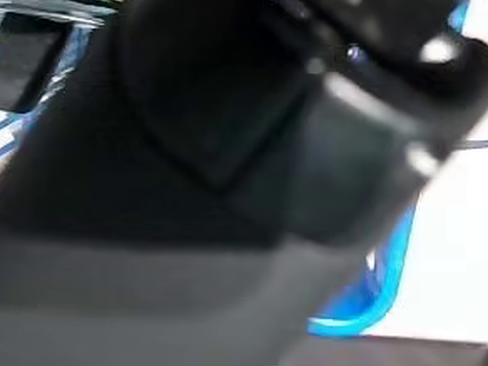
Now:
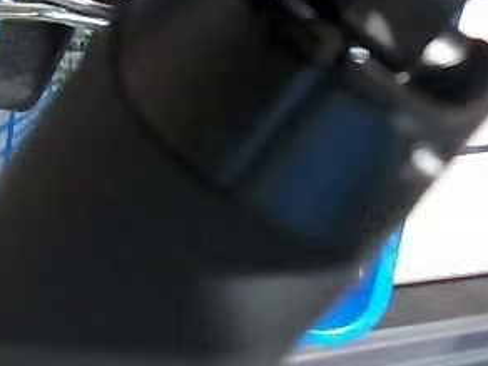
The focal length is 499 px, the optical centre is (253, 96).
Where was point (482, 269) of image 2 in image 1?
[372, 332]
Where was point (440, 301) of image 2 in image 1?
[329, 353]
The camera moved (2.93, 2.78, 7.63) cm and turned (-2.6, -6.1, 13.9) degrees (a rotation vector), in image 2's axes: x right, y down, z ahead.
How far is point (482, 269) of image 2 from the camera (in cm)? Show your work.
In image 1: (372, 332)
Lens distortion: small
Without the rotation = (372, 332) rotated by (2.6, 6.1, -13.9) degrees = (479, 271)
Shift in x = 479 − 482 = -3 px, too small to triangulate
Estimated depth ≈ 78.6 cm
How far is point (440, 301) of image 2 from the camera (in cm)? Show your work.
In image 1: (329, 353)
Lens distortion: small
Without the rotation = (329, 353) rotated by (2.6, 6.1, -13.9) degrees = (440, 300)
Shift in y = 300 − 301 = -1 px, too small to triangulate
Estimated depth ≈ 72.2 cm
